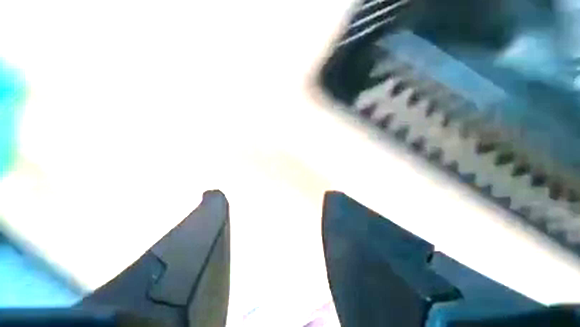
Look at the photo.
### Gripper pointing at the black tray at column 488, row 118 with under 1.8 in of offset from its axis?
no

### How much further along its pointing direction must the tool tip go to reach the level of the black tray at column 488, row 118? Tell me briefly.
Looks like 3.1 in.

